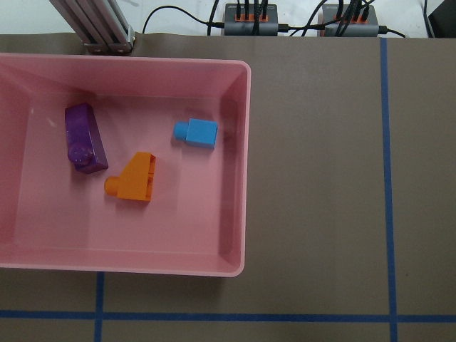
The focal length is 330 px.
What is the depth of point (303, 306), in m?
0.441
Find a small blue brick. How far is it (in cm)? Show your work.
Location: (198, 133)
Opposite edges: (174, 129), (216, 135)
Apparent size = √((216 - 174)² + (135 - 129)²) = 42 px
Real size ≈ 5.8 cm
Depth = focal length × real size / apparent size = 330 × 5.8 / 42 = 45.6 cm
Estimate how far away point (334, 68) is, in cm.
48.6
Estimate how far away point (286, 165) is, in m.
0.466
